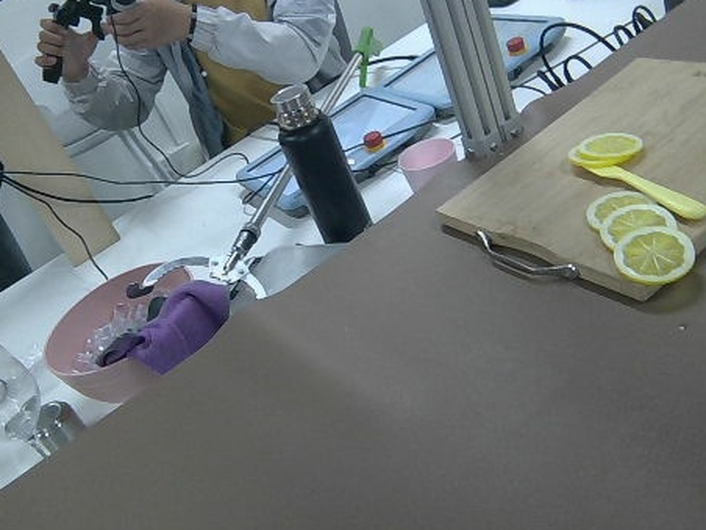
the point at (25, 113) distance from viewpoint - 111 centimeters
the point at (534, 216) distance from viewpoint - 68 centimeters
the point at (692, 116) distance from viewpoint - 72 centimeters
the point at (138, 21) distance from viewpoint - 120 centimeters
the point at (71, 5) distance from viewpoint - 116 centimeters
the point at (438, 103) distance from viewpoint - 116 centimeters
